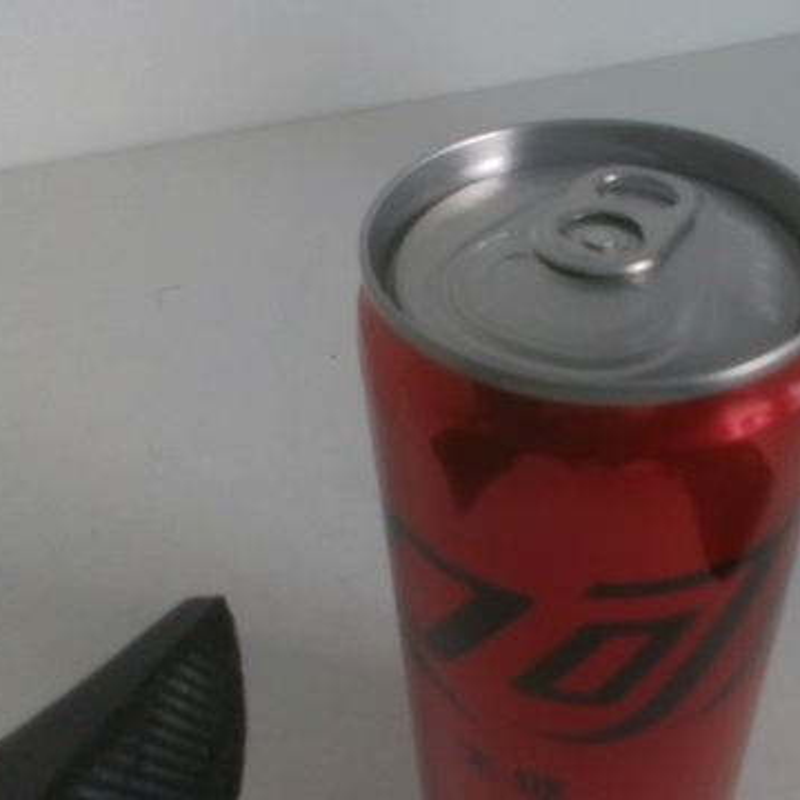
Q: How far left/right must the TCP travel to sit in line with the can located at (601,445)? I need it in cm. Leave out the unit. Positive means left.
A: -0.4
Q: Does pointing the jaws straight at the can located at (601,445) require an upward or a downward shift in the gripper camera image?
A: up
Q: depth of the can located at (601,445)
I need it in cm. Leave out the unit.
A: 9.7
